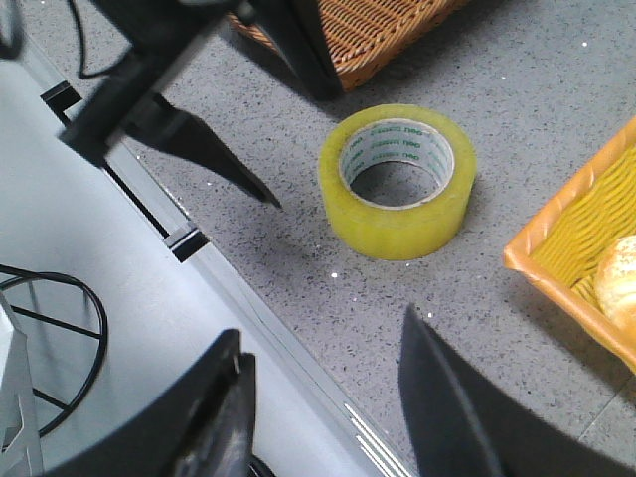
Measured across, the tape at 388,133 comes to four inches.
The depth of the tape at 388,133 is fifteen inches.
